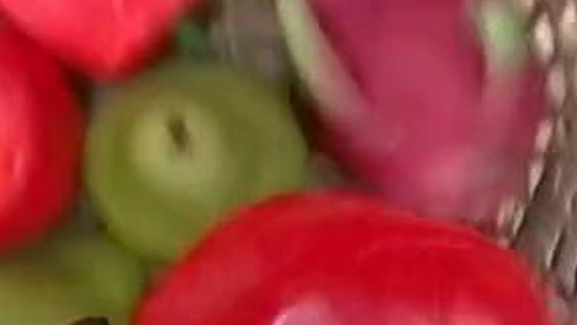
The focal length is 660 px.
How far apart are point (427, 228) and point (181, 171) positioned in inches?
4.34

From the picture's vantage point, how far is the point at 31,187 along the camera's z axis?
196 mm

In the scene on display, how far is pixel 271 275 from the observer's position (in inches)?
3.58

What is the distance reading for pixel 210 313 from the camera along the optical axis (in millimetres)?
92

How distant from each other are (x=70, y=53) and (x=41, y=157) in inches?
1.36

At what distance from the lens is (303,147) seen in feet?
0.69

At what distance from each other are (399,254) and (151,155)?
11.9 cm

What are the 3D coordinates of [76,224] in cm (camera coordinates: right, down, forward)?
(-7.0, 2.1, 21.7)

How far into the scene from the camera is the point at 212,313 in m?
0.09

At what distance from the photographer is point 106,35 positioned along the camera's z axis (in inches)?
8.10

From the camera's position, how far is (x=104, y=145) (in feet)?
0.66

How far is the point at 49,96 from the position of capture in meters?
0.20

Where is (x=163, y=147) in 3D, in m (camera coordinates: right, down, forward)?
(-0.037, -0.004, 0.197)

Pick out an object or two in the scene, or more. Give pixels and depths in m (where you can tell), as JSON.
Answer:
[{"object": "green pear", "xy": [185, 155], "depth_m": 0.197}, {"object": "pink dragon fruit", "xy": [419, 74]}]

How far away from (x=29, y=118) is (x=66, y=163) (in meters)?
0.02
